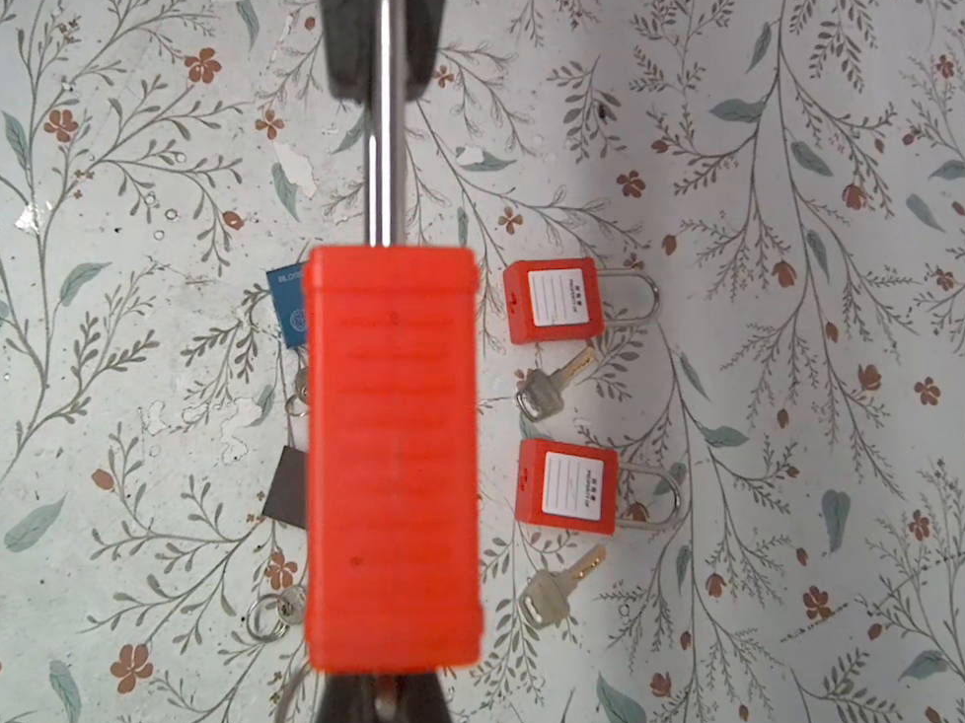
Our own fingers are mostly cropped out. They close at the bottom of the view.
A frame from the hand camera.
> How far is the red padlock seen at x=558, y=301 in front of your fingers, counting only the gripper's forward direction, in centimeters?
24.8 centimeters in the pointing direction.
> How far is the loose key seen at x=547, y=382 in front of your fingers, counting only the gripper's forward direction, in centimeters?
23.9 centimeters in the pointing direction.
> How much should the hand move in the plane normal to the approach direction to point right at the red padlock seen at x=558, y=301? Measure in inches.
It's 3.7 inches to the right and 2.4 inches down.
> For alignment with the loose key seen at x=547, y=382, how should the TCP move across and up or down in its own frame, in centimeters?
To line the gripper up with the loose key seen at x=547, y=382 in its own frame, it should move 9.0 centimeters to the right and 10.2 centimeters down.
